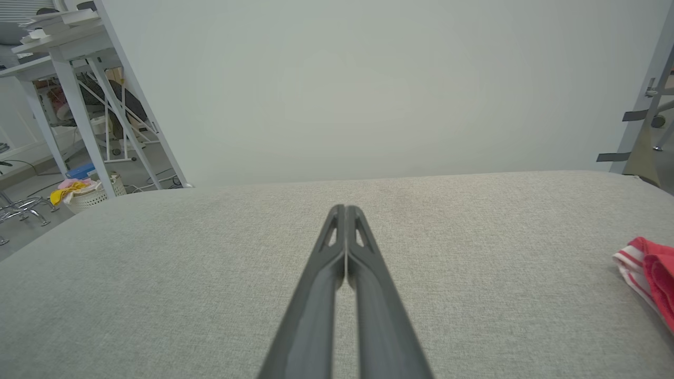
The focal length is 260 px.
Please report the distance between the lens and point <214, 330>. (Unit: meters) Roughly 0.232 m.
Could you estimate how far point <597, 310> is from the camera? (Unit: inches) Roughly 7.7 in.
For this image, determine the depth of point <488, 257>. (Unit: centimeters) Roughly 25.7 cm.
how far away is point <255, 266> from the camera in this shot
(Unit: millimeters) Roughly 292 mm.
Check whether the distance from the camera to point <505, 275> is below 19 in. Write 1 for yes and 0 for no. 1
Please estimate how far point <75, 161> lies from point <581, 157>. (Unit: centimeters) Roughly 284.9 cm.
